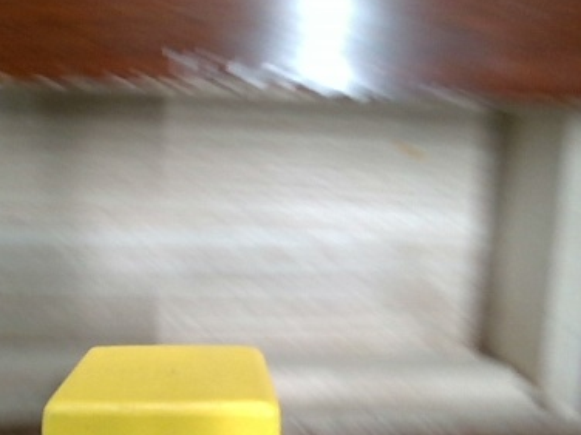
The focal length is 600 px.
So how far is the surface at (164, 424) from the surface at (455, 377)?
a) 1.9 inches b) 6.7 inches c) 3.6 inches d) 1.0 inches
b) 6.7 inches

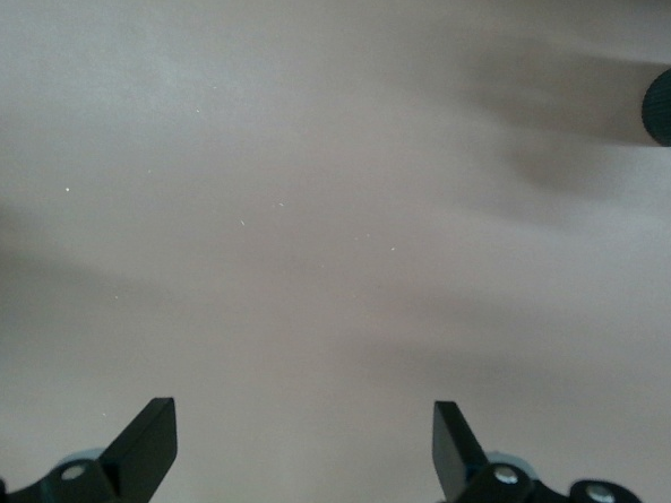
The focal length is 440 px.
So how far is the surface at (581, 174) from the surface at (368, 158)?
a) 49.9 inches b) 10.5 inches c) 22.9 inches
b) 10.5 inches

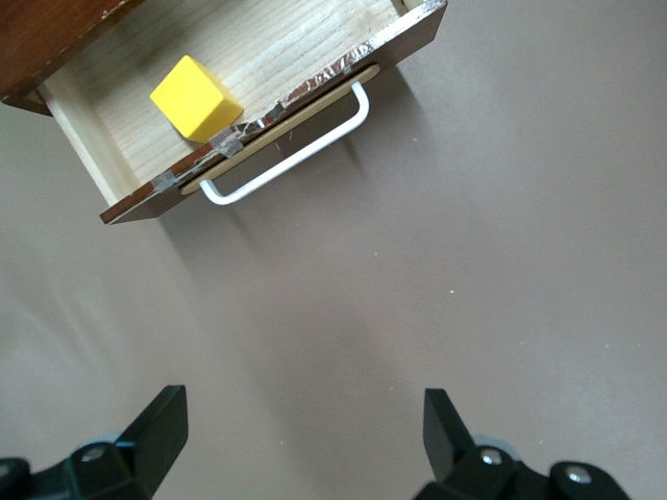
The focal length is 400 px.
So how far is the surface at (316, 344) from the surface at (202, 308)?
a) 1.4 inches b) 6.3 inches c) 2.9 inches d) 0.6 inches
b) 6.3 inches

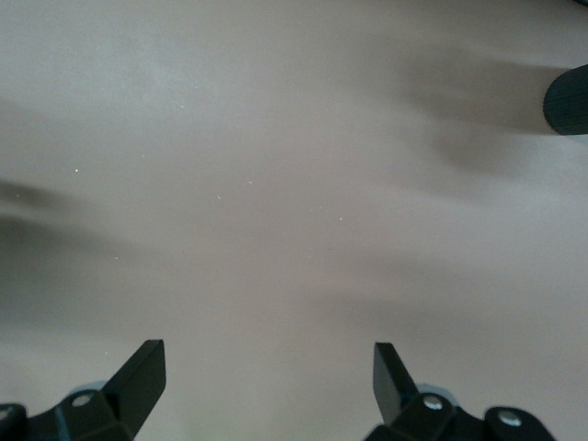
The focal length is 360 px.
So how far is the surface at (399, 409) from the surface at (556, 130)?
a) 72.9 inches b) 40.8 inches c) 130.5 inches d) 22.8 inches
d) 22.8 inches

